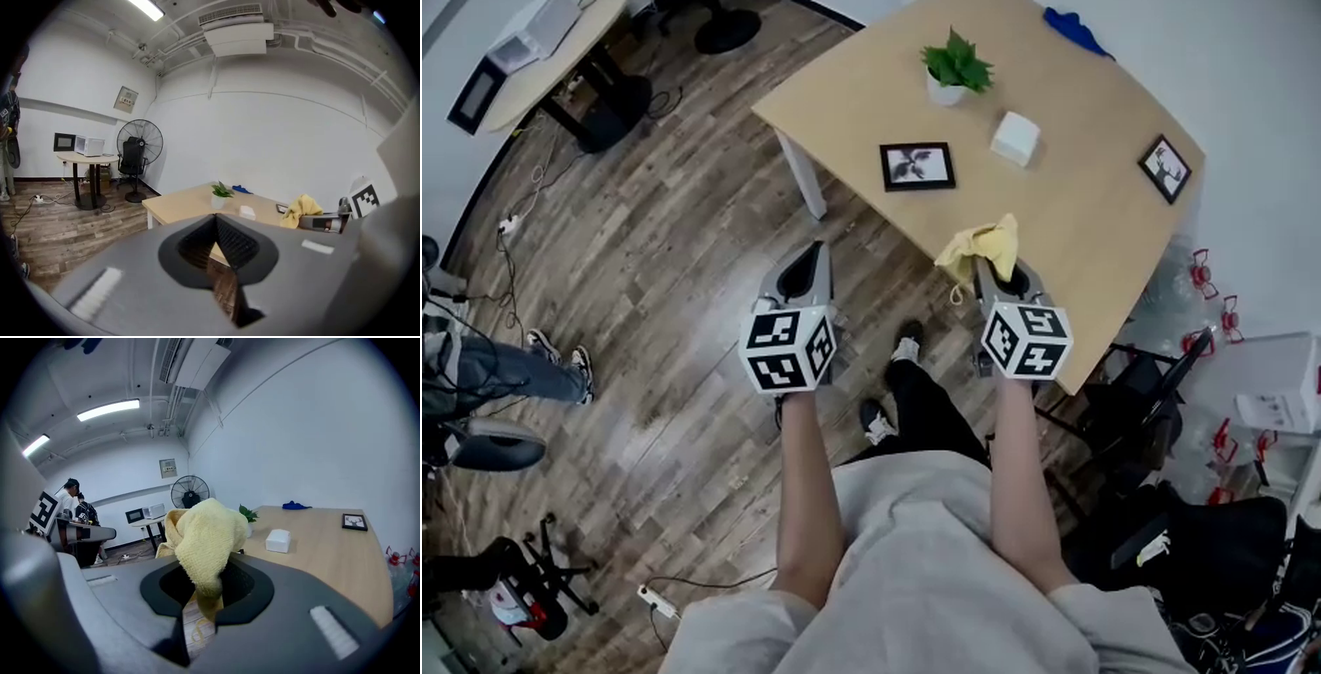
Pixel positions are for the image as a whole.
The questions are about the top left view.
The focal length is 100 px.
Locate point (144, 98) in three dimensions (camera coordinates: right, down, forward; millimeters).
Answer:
(-1831, -1916, 2049)

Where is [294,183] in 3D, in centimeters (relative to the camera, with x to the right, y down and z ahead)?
(95.7, 17.9, 94.0)

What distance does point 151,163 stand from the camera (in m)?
2.12

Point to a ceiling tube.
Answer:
(148, 8)

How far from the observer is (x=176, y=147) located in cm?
175.4

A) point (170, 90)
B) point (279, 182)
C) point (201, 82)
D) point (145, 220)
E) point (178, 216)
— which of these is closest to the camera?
point (178, 216)

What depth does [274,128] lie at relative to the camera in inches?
41.26

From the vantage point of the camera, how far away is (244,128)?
1213 millimetres

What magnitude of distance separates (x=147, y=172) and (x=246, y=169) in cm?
227.8

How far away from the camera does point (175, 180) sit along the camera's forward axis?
1.75 metres

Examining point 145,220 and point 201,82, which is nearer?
point 145,220

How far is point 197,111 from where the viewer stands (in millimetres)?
1567

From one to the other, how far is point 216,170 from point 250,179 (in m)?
0.48

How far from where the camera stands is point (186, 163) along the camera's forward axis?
164.5cm

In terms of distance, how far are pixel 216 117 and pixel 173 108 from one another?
111.8 centimetres

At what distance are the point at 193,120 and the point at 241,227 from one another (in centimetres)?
180.0

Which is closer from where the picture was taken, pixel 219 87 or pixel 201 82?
pixel 219 87

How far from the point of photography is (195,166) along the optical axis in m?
1.56
